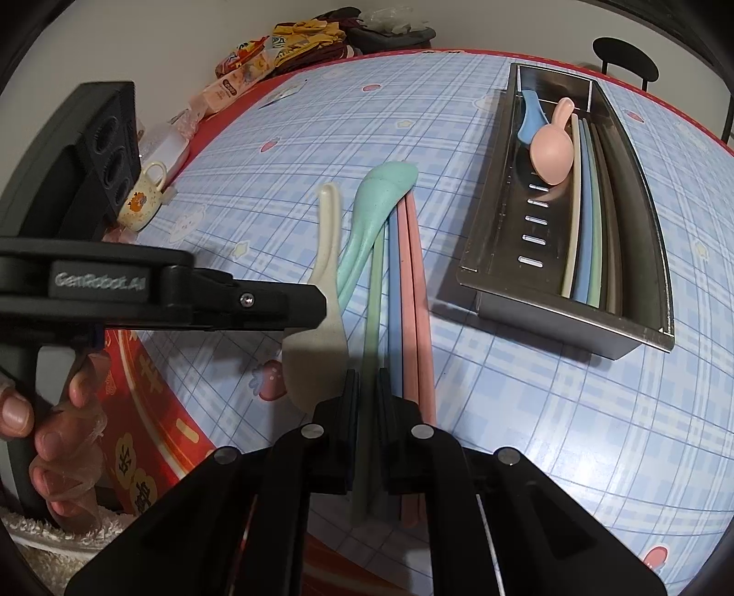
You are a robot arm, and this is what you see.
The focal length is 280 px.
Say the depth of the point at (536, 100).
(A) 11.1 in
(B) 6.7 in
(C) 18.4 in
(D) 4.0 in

B

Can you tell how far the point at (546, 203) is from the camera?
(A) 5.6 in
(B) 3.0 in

A

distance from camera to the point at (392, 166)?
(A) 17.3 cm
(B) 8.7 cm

A

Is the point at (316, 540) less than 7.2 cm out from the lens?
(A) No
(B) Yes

A

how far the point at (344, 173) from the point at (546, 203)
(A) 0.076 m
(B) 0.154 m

B

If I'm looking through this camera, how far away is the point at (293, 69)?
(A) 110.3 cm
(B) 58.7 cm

B

